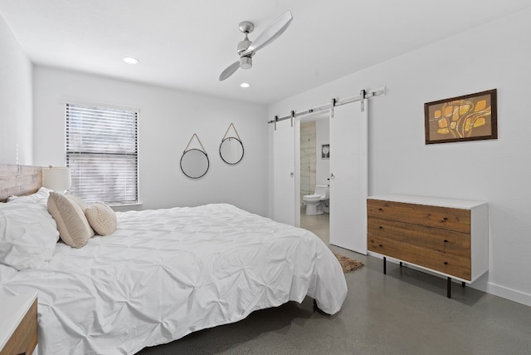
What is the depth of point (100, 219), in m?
2.11
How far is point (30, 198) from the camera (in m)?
2.00
